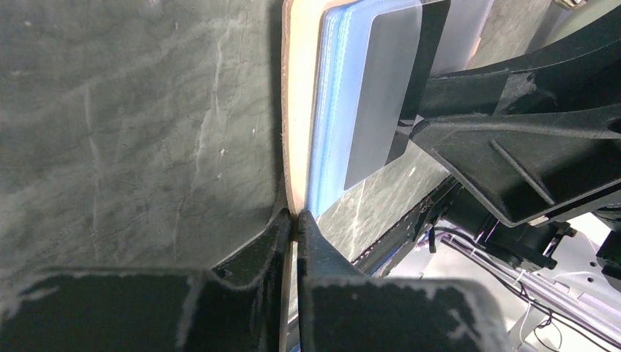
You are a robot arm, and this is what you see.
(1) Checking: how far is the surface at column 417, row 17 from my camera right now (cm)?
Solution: 13.2
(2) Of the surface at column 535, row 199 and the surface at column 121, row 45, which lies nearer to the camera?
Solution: surface at column 121, row 45
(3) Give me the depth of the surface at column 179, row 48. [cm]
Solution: 7.7
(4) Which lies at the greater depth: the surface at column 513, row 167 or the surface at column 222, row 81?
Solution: surface at column 513, row 167
